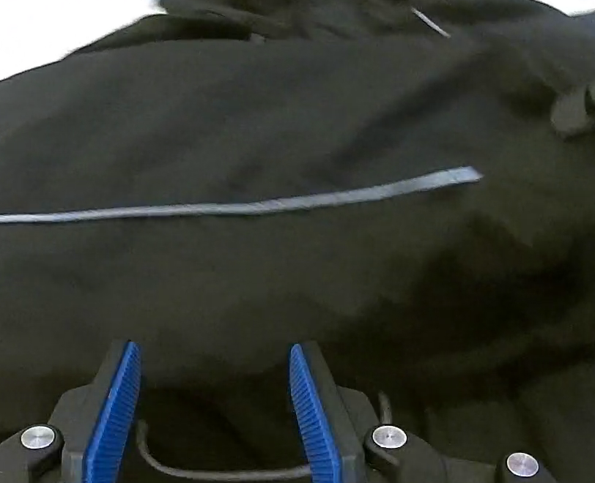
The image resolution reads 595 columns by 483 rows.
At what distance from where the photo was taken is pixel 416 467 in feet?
0.235

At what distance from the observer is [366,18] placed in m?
0.282

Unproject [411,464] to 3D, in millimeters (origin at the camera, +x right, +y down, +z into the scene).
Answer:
(22, 39, 73)

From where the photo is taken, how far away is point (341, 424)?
85 mm

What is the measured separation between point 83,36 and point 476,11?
32.3 cm

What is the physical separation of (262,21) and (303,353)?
0.243m

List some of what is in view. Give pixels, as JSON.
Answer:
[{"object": "black jacket", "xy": [228, 142]}]

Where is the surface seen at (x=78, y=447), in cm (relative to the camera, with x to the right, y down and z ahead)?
(-3.8, 3.8, 6.8)

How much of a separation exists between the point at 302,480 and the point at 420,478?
0.104 metres

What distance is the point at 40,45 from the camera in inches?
13.20

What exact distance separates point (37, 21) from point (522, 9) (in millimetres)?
432

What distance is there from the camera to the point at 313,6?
289 millimetres

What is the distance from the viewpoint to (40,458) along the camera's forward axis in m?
0.063

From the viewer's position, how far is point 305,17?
284mm

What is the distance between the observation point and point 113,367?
0.096 meters

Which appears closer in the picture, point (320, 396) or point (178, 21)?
point (320, 396)
